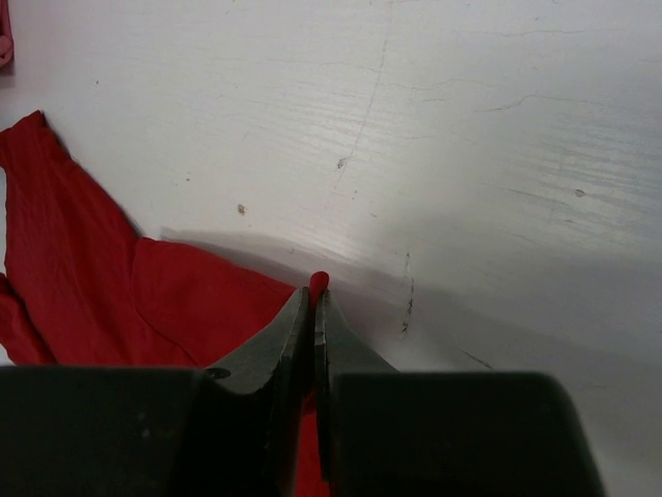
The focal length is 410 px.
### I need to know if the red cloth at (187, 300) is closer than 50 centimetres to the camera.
yes

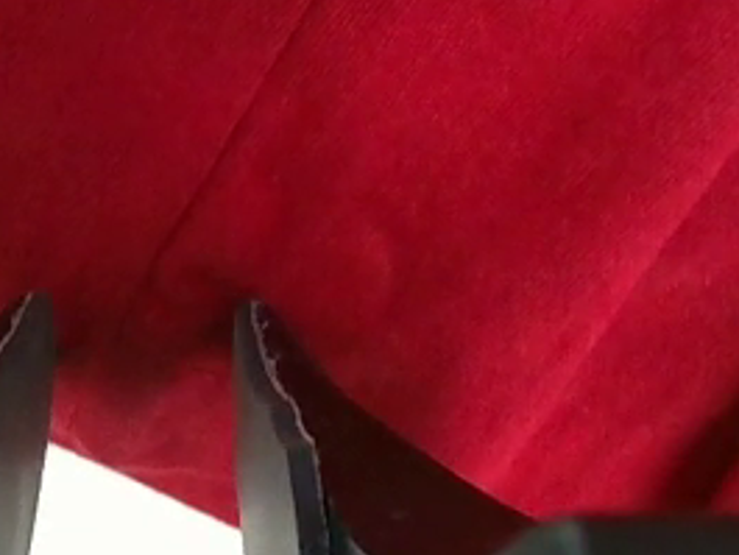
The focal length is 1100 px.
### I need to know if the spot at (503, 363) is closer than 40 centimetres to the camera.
yes

